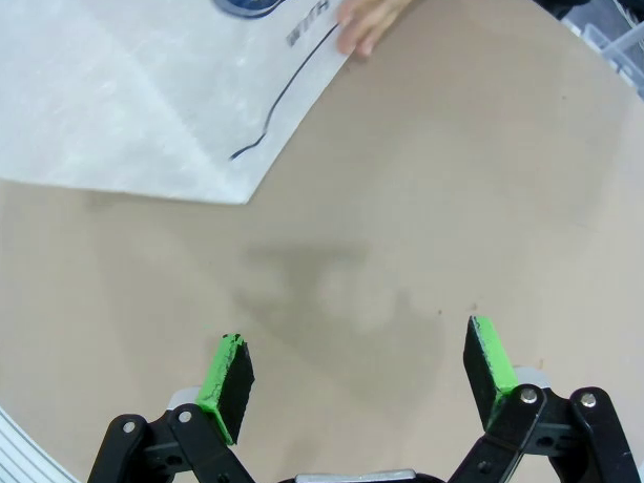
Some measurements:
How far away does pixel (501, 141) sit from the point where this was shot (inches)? 10.6 inches from the camera.
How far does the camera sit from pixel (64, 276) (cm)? Close to 23.4 centimeters.
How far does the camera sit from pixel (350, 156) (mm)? I'd estimate 258 millimeters.
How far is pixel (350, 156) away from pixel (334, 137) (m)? Looks like 0.018 meters.
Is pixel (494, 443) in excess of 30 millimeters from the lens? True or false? true
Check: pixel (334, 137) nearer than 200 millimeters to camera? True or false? false
